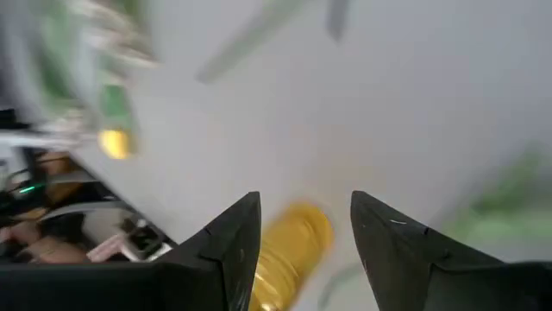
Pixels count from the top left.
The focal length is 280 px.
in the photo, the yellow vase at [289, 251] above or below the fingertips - below
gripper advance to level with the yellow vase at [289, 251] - 112 millimetres
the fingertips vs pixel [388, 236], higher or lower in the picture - higher
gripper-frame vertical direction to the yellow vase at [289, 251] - down
